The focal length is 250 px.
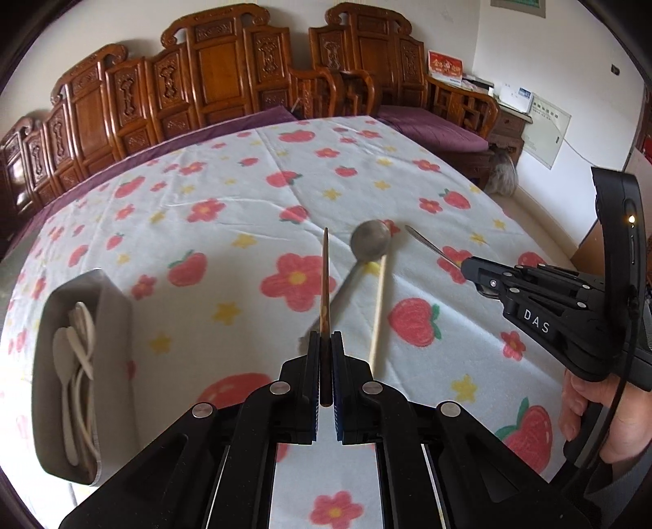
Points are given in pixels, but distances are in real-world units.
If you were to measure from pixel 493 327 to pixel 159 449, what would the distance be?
10.54 inches

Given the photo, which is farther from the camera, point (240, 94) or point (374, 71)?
point (374, 71)

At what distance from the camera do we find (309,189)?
0.339 m

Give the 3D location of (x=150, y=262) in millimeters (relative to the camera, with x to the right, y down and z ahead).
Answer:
(-216, -18, 254)

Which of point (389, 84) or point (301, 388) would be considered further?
point (389, 84)

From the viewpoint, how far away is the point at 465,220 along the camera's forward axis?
1.012 ft

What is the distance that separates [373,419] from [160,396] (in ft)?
0.633

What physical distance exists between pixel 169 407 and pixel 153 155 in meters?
1.037

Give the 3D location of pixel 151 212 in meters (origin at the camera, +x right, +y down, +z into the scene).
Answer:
(-0.275, -0.102, 0.318)

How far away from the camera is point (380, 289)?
0.233m

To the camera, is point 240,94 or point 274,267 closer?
point 274,267

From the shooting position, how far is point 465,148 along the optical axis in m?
0.809

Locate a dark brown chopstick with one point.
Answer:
(324, 281)

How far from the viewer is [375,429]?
6.1cm

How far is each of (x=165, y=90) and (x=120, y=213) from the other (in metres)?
0.929

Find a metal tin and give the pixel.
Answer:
[109, 325]

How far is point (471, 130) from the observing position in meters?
0.953

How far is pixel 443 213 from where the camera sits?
1.031ft

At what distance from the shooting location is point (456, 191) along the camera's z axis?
1.167 feet
